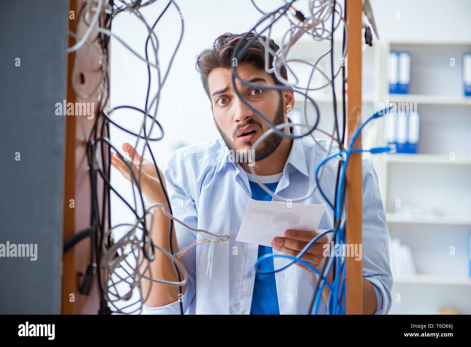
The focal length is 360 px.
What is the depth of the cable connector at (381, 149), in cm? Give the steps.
Opposite edges: (369, 149), (396, 149)
Real span ≈ 4.9 cm
Span in the image = 396 − 369 = 27 px
Distance = focal length × real span / span in the image = 360 × 4.9 / 27 = 65.3 cm
